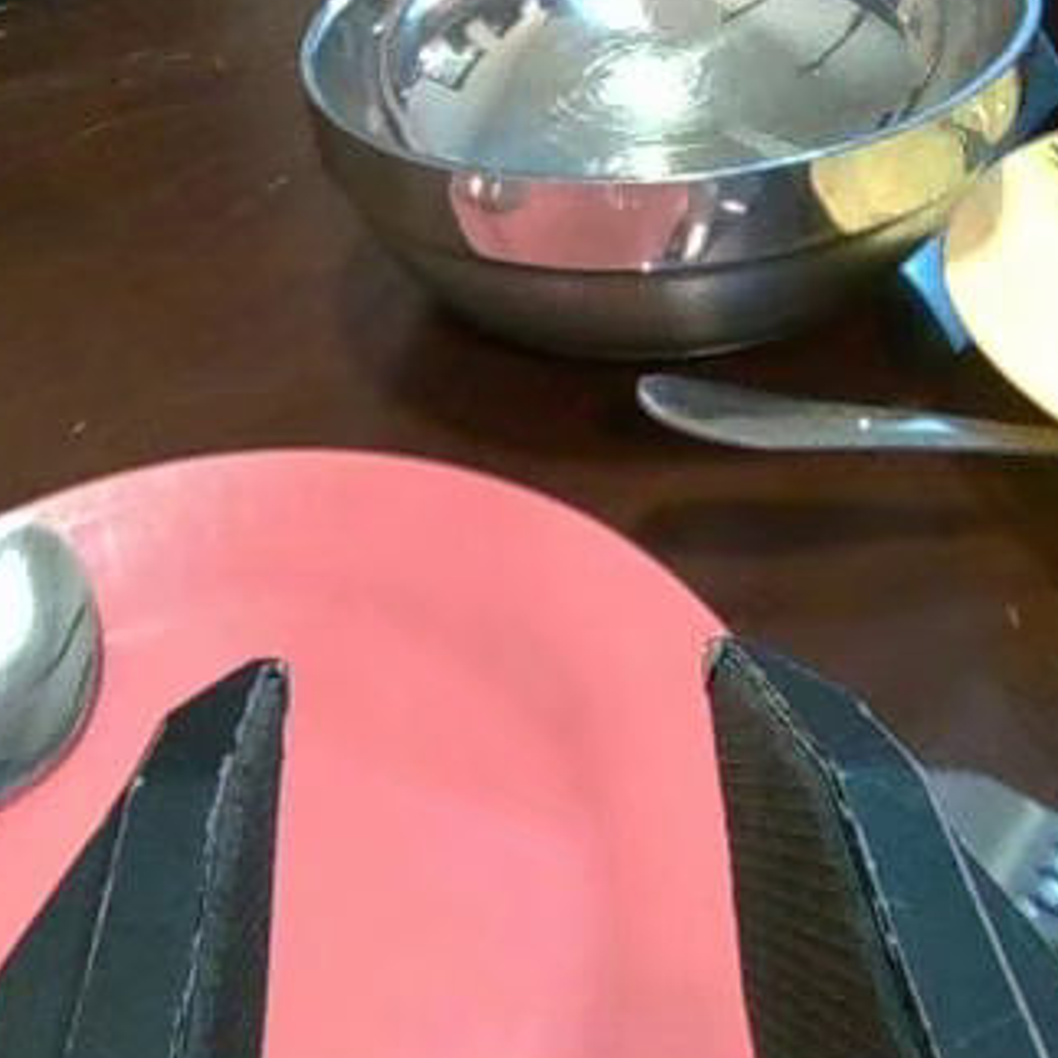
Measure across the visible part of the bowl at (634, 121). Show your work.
Physical span ≈ 15.0 cm
Endpoints: (321, 156), (1018, 79)
Span in the image = √((1018 − 321)² + (156 − 79)²) = 701 px
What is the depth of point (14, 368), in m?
0.376
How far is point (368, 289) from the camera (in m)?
0.376
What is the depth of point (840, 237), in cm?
27.5
